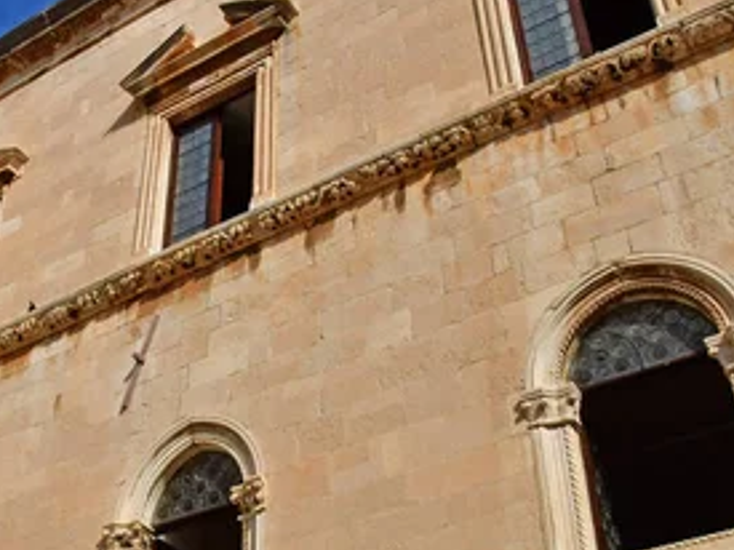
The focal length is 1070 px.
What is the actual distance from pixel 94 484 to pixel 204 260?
202 centimetres

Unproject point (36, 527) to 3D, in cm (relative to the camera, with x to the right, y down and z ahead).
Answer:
(-260, 199, 816)

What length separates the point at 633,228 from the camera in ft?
22.5

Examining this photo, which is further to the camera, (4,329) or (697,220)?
(4,329)

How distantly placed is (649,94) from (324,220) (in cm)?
248

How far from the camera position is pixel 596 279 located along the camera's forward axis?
676 cm

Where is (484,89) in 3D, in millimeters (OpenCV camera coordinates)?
(866, -1395, 8366)

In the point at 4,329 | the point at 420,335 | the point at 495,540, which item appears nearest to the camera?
the point at 495,540

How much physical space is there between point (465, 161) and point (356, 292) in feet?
4.02

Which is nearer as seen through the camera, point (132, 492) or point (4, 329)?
point (132, 492)

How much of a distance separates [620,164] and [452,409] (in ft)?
6.38

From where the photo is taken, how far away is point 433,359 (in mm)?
7069

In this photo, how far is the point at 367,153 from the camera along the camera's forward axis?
8600 mm

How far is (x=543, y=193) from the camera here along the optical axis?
291 inches

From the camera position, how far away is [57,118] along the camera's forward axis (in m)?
11.6

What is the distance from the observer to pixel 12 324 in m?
9.54

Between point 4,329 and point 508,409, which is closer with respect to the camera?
point 508,409

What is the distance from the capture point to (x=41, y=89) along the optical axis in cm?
1206

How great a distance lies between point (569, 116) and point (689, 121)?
33.2 inches

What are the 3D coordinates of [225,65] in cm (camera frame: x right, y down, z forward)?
(-137, -201, 1035)

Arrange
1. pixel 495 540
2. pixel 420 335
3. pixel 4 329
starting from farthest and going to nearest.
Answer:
pixel 4 329
pixel 420 335
pixel 495 540

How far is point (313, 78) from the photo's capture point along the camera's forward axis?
9.51 metres

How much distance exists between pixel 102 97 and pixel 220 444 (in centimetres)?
509
